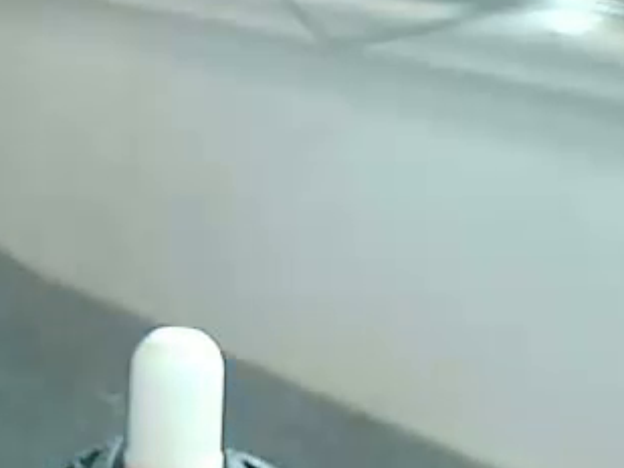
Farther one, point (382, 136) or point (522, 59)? point (382, 136)
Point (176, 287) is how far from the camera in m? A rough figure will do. 0.68
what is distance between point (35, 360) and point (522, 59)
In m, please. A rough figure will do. 0.38
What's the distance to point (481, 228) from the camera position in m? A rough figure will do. 0.54
